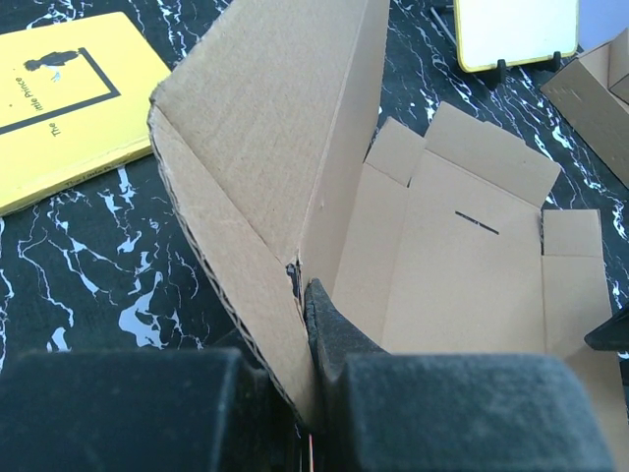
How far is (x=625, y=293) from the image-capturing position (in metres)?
0.47

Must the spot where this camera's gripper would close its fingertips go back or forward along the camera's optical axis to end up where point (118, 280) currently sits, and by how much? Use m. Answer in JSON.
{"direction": "forward", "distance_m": 0.136}

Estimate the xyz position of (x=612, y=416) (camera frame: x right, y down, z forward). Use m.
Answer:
(0.295, 0.171, 0.368)

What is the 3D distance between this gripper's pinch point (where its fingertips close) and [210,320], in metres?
0.17

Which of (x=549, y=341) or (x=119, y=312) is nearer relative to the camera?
(x=119, y=312)

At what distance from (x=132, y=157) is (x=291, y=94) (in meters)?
0.24

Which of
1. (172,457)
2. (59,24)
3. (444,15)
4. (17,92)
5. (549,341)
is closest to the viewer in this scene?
(172,457)

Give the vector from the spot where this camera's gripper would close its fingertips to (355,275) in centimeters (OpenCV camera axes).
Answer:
(4.5, 1.4, 19.5)

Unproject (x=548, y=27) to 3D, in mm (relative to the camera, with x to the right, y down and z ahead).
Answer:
(369, -323, 581)

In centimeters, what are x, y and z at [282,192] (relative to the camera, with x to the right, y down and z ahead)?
(-0.7, -1.3, 11.0)

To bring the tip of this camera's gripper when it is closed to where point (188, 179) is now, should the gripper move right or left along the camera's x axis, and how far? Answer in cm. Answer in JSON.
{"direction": "left", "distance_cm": 2.3}

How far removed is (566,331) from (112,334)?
16.83 inches

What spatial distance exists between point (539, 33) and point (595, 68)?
3.70 inches

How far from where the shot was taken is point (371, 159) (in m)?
0.41

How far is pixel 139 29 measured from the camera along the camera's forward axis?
388 mm

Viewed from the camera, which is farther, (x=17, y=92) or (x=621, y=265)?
(x=621, y=265)

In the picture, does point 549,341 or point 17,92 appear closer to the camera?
point 17,92

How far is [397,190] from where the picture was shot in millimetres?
406

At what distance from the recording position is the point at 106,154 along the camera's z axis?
308 millimetres

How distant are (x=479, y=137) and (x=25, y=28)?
1.550 ft

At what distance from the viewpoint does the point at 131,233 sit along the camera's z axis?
30.2 cm

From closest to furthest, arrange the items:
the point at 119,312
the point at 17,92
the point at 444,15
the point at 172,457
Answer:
1. the point at 172,457
2. the point at 119,312
3. the point at 17,92
4. the point at 444,15

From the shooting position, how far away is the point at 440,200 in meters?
0.42

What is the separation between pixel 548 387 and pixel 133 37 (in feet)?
1.42

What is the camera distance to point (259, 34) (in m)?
0.12

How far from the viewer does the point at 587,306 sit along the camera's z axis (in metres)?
0.41

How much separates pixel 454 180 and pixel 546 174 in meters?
0.12
